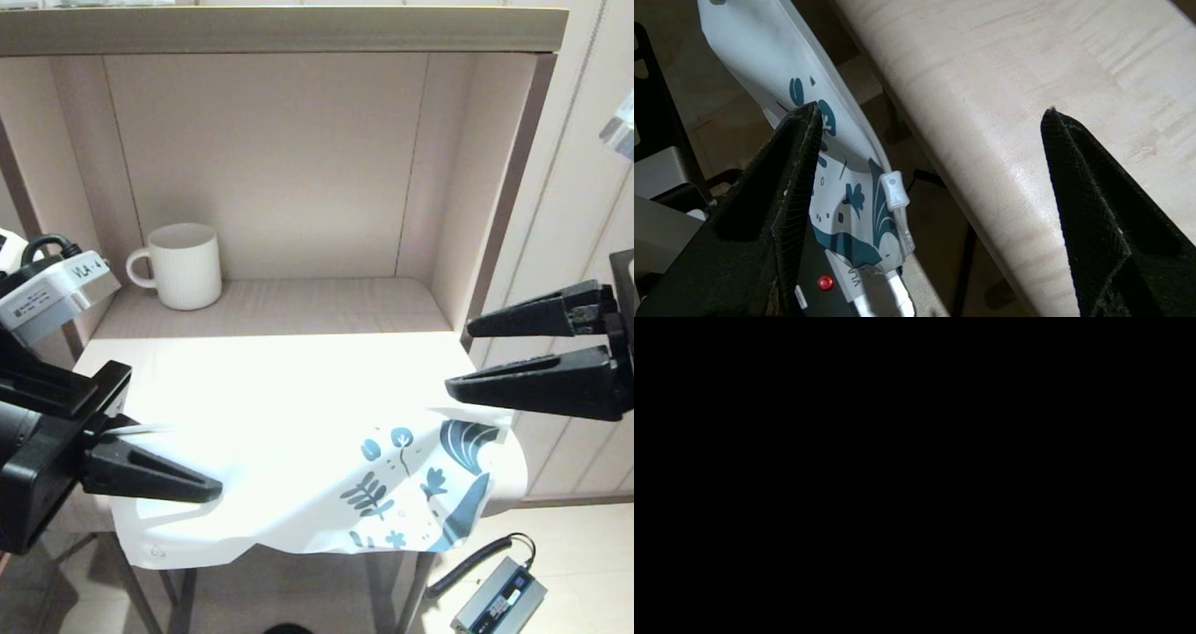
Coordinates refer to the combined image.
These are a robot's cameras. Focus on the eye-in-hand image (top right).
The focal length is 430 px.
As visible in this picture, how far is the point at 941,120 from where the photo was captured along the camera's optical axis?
310 millimetres

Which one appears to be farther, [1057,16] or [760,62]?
[1057,16]

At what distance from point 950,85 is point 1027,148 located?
0.071 metres

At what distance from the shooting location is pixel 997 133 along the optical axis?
0.297 metres

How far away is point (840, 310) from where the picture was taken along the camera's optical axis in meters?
0.752

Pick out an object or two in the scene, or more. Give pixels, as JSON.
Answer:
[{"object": "clear zip slider", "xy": [893, 191]}]

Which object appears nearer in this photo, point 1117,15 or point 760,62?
point 760,62

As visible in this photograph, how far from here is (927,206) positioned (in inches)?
41.92

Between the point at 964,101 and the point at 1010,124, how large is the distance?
0.036 m

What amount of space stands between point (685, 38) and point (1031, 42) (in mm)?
1279

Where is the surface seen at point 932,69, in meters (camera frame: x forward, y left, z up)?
(0.315, -0.012, 0.067)

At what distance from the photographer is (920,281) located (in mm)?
1011

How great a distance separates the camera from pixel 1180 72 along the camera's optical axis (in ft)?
1.003

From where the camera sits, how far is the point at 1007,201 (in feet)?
0.942

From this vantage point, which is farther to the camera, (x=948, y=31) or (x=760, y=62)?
(x=948, y=31)

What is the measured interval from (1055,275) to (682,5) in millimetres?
1452

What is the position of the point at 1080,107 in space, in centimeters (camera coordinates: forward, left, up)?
(30.0, -11.5, 3.7)

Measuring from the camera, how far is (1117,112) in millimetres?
298
